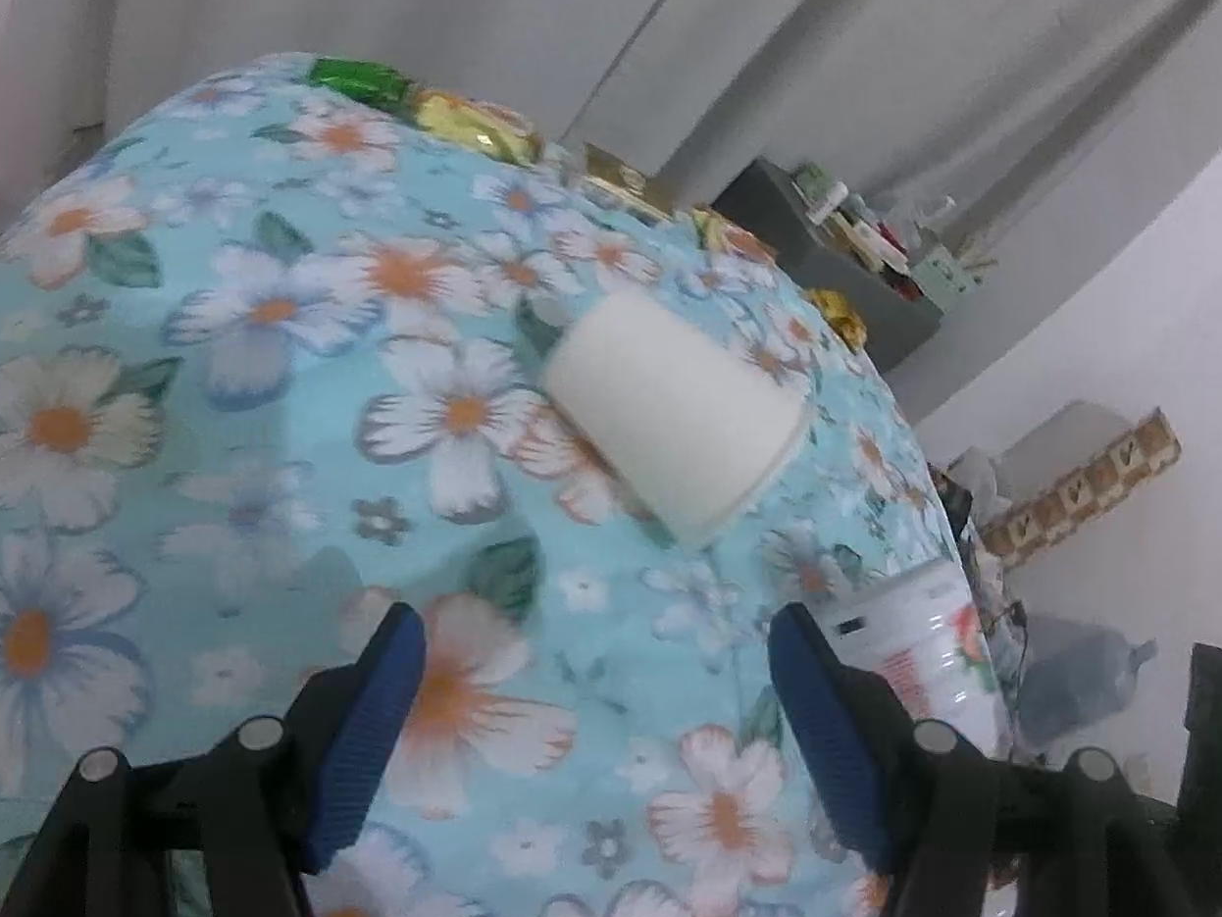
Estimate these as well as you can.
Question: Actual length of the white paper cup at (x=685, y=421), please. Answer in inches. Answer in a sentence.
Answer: The object referred to as the white paper cup at (x=685, y=421) is roughly 4 inches long.

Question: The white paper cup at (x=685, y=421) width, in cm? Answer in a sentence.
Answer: The width across the white paper cup at (x=685, y=421) works out to 6 centimetres.

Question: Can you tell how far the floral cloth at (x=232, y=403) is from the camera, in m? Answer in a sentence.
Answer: From where the picture was taken, the floral cloth at (x=232, y=403) is about 0.17 metres away.

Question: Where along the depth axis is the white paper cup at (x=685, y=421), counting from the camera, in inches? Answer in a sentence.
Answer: In this image, the depth of the white paper cup at (x=685, y=421) is roughly 8 inches.

